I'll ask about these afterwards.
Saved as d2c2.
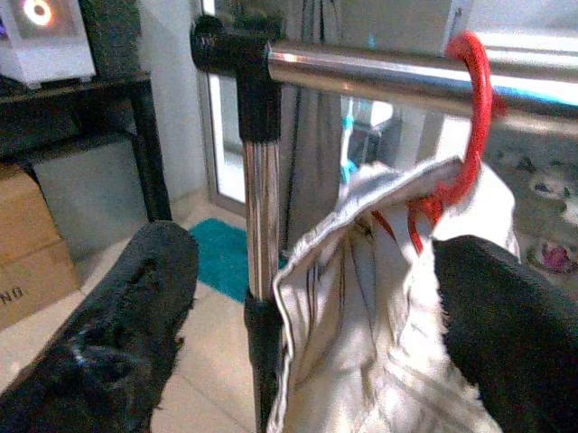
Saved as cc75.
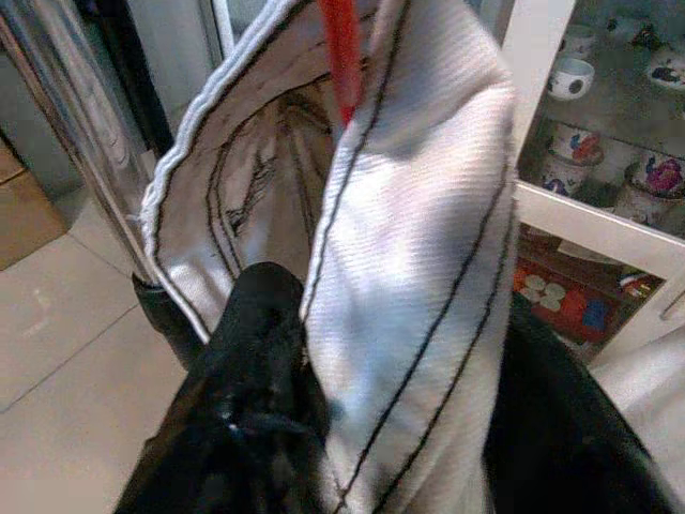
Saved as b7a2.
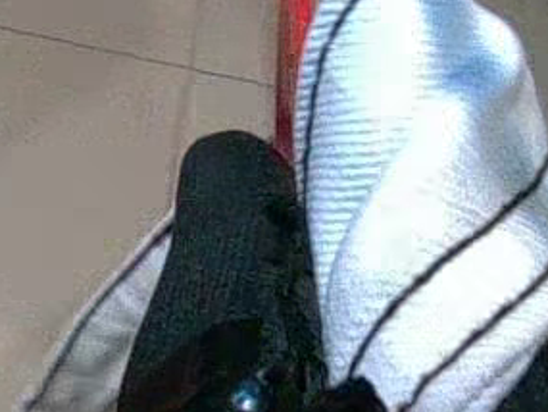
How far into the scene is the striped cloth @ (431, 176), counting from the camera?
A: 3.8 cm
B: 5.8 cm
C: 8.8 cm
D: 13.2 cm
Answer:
B
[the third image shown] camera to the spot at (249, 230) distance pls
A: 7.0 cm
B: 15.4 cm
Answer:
A
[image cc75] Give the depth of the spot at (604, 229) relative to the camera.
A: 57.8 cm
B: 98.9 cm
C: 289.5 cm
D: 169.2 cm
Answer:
A
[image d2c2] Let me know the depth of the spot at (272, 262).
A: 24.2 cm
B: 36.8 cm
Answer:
A
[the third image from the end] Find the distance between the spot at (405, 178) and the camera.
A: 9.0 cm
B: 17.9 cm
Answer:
B
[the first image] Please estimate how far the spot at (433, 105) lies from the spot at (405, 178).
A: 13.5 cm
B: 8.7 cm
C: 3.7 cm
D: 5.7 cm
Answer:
C
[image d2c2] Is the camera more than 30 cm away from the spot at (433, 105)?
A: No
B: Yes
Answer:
A
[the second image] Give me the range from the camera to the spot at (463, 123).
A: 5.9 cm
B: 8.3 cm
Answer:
A
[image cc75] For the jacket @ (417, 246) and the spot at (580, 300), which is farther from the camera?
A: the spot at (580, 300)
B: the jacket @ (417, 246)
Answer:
A
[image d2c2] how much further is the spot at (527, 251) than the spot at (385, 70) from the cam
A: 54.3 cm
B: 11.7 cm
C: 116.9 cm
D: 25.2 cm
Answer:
A
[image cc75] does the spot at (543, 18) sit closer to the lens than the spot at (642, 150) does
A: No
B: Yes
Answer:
B
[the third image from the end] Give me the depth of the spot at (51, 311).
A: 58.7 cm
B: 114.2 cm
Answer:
B
